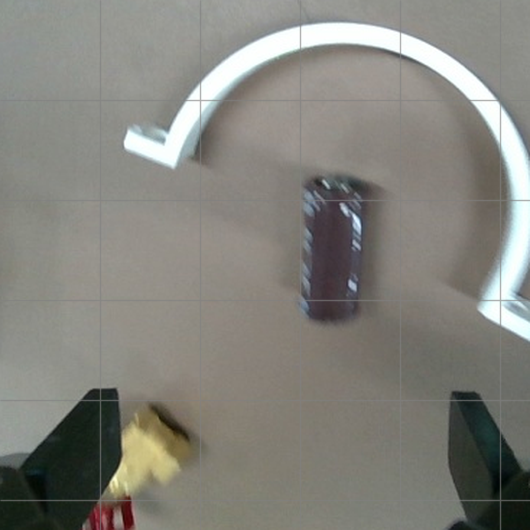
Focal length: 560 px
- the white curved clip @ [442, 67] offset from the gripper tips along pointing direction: 6.3 centimetres.
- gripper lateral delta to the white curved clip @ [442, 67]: Right by 5.8 centimetres.
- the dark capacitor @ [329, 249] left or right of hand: Right.
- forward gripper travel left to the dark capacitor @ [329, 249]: 8.2 centimetres.
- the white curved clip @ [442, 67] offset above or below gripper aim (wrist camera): Up by 11.2 centimetres.
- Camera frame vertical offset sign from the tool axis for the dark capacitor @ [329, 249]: Up.
